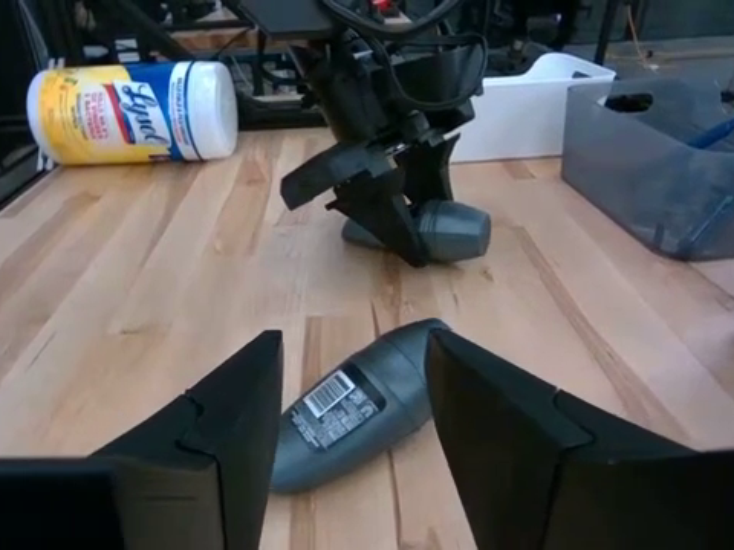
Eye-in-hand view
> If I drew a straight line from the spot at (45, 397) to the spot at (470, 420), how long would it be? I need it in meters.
0.266 m
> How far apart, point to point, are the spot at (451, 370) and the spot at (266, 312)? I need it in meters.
0.248 m
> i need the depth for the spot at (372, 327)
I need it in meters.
0.315 m
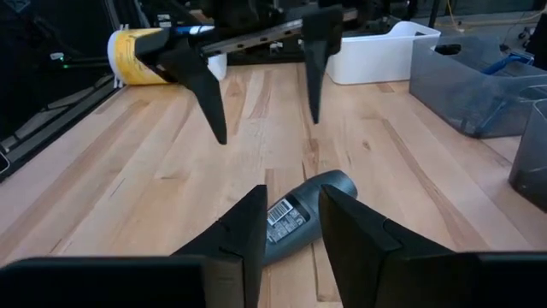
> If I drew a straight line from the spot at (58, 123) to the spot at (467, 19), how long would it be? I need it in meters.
5.025 m
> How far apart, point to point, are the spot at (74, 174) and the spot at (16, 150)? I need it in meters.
0.118 m
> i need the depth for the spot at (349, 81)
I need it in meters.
0.528 m
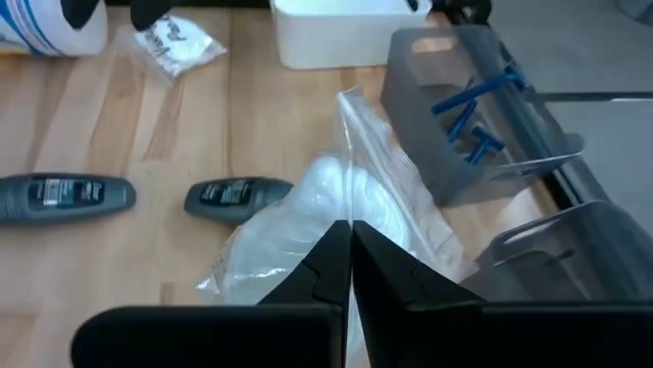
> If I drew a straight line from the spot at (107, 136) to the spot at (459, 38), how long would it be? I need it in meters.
0.411 m
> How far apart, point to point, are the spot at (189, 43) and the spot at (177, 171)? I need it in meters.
0.169 m
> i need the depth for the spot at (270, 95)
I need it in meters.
0.407 m
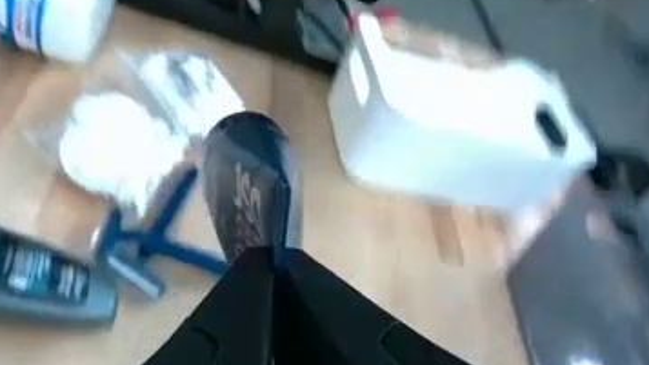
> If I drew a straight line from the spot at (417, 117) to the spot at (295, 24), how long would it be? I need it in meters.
0.184 m
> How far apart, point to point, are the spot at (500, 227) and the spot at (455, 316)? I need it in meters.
0.127 m
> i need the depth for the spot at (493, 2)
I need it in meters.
3.578 m
